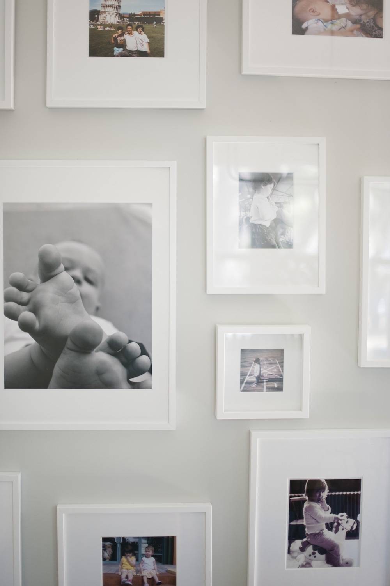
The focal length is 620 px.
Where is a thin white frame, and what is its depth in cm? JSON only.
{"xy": [321, 218], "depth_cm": 168.7}
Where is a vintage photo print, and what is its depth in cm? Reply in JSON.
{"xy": [77, 296], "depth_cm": 165.6}
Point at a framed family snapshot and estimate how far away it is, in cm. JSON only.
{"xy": [265, 215], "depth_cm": 167.3}
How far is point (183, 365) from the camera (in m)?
1.69
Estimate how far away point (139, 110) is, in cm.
166.5
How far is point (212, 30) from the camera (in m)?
1.66
